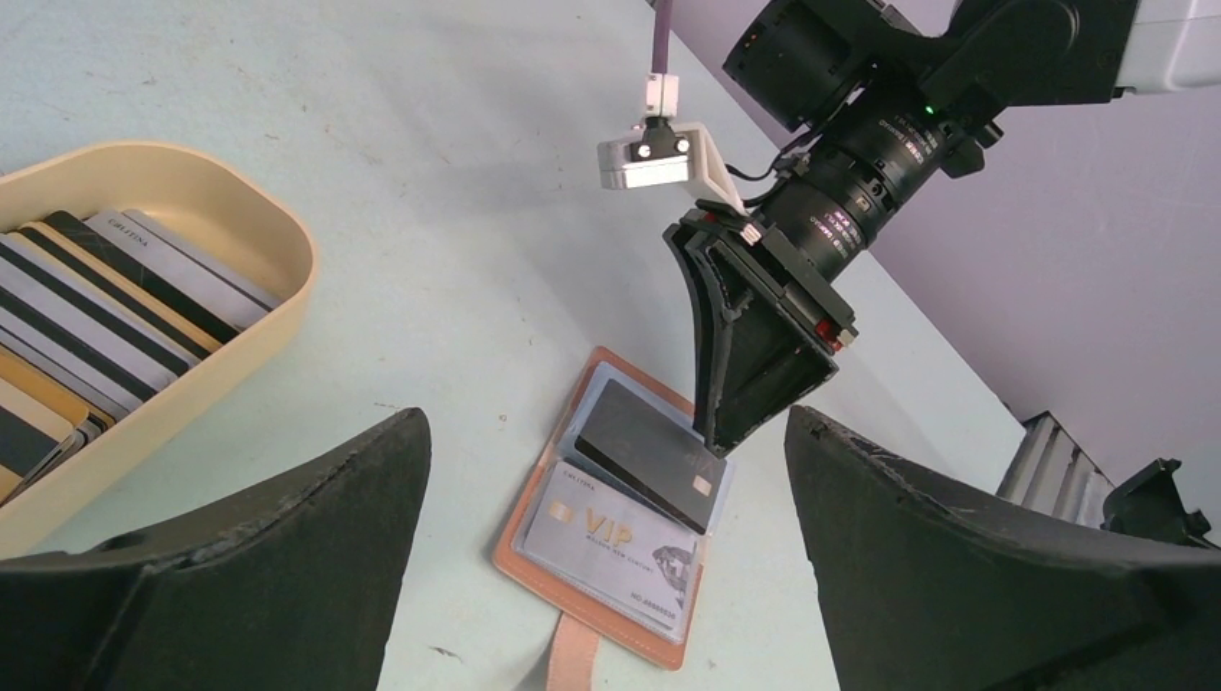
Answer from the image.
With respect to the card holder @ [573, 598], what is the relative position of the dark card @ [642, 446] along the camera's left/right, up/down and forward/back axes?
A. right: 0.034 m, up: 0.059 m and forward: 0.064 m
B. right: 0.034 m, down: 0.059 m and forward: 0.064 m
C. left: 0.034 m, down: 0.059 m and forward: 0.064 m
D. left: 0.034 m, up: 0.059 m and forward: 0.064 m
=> A.
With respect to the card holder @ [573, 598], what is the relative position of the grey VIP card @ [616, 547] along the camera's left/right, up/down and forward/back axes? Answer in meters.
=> right: 0.020 m, up: 0.015 m and forward: 0.024 m
